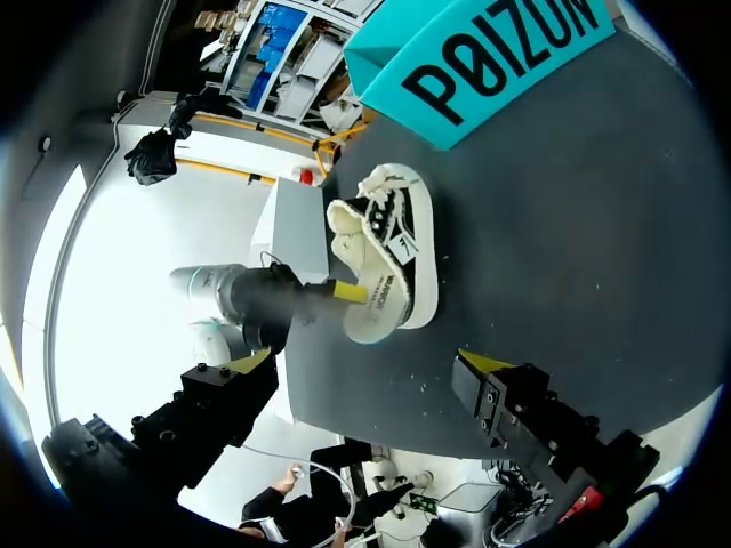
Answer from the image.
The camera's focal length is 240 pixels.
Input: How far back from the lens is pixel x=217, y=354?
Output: 306 mm
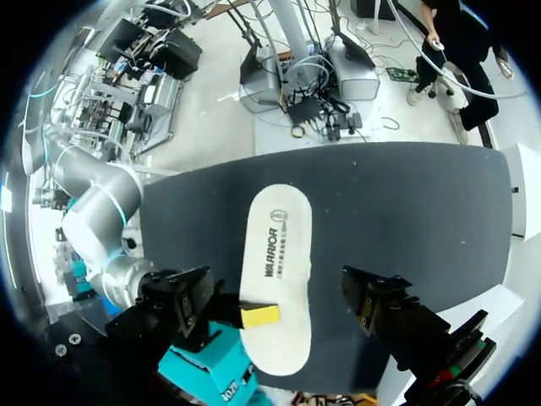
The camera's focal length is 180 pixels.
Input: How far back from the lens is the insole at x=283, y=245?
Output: 173 mm
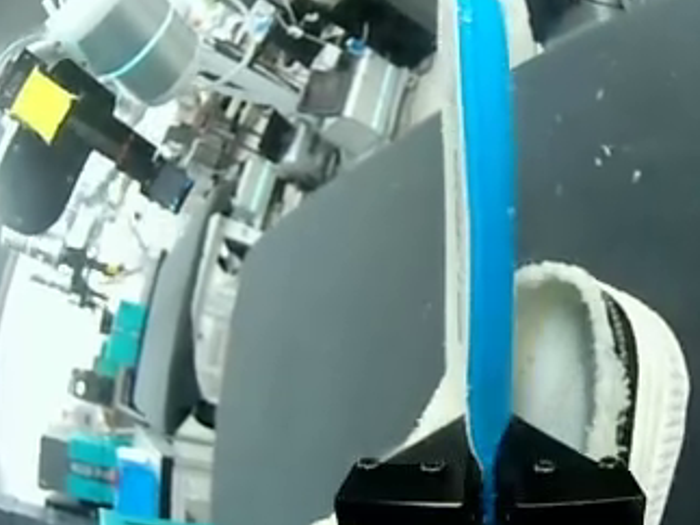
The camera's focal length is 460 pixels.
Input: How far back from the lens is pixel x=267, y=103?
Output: 2132 mm
